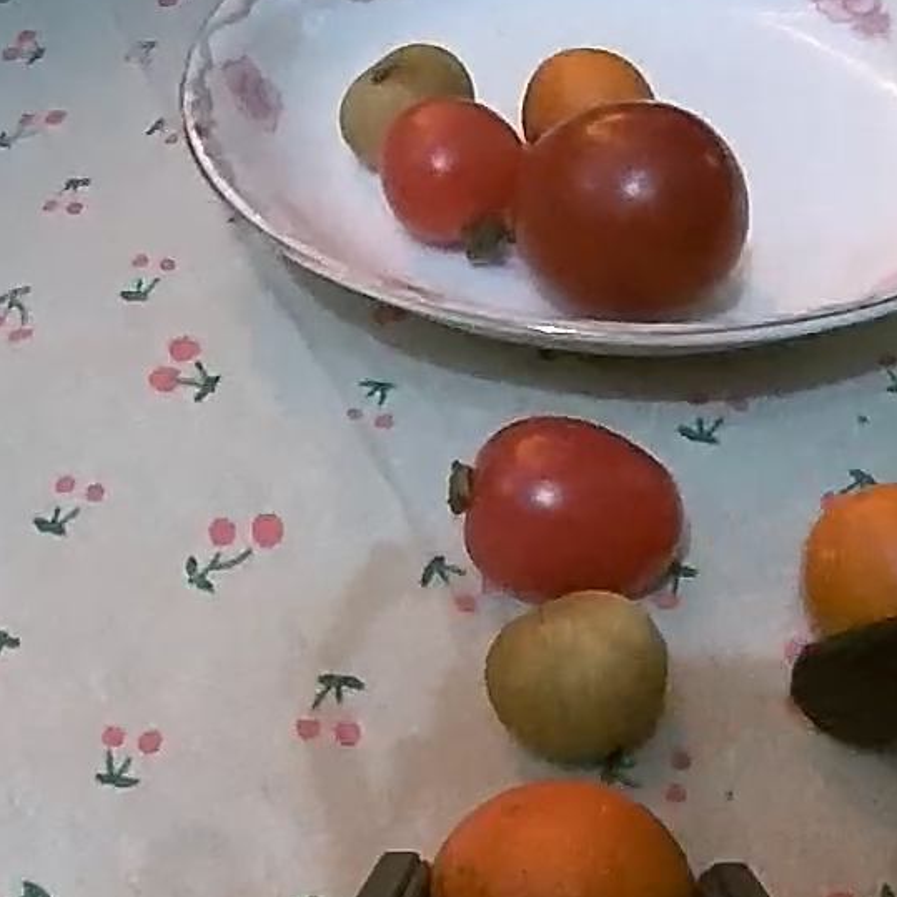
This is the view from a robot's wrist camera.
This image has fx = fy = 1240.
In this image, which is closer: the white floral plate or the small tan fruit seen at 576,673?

Going with the small tan fruit.

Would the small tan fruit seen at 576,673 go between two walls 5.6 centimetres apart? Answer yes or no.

yes

